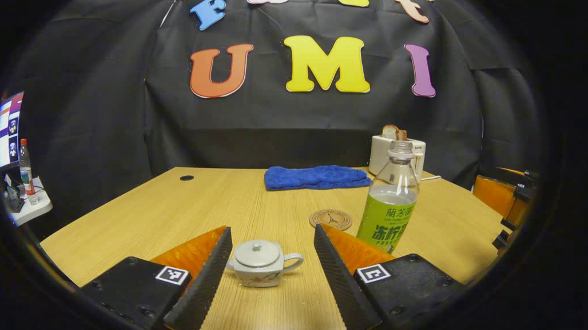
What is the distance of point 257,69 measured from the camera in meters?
0.647

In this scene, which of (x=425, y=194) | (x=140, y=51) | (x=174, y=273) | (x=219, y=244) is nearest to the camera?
(x=174, y=273)

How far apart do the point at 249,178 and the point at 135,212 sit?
0.372 metres

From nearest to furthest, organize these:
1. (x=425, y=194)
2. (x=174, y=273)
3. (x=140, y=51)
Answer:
1. (x=174, y=273)
2. (x=425, y=194)
3. (x=140, y=51)

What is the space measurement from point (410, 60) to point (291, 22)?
1.914ft

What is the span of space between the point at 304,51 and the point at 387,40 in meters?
0.430

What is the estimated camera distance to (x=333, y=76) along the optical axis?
0.634 meters

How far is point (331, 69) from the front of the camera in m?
0.629

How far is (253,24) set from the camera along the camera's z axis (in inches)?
23.93

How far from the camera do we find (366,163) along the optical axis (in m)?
0.719

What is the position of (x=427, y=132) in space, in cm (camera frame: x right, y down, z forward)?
(54.7, -13.5, 58.4)

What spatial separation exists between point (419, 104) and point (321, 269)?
0.776 m

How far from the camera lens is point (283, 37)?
0.612m

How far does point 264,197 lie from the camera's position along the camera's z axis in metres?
0.453

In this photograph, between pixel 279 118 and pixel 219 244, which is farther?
pixel 279 118

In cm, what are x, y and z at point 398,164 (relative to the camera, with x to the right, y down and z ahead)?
(10.0, 0.0, 15.4)

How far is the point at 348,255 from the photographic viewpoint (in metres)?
0.099

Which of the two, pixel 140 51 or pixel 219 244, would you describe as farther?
pixel 140 51

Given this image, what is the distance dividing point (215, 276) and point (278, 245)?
11.5 centimetres

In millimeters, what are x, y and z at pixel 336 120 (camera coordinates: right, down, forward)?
(163, -188, 665)

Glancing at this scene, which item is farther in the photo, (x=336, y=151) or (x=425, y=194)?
(x=336, y=151)

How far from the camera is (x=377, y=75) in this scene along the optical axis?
24.35 inches

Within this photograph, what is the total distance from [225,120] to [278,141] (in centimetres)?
24.0
